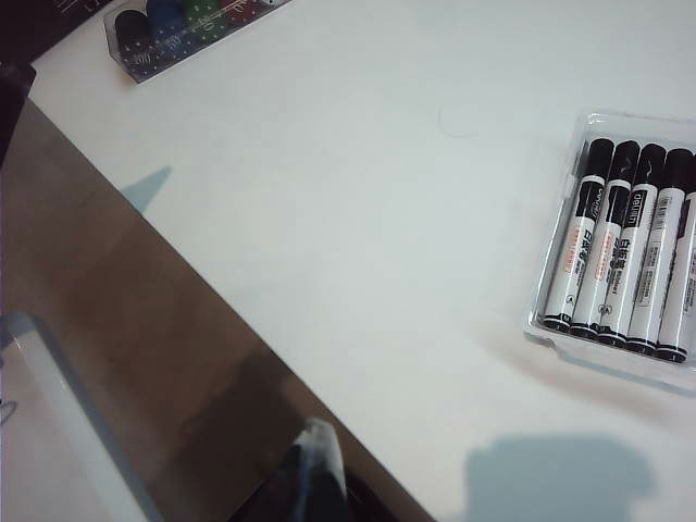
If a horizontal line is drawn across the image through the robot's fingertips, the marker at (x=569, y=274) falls above it.
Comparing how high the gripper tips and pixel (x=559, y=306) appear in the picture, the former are lower.
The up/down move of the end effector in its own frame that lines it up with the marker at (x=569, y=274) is 9.1 centimeters down.
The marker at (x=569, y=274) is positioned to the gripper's right.
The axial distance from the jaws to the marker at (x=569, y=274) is 20.5 centimeters.
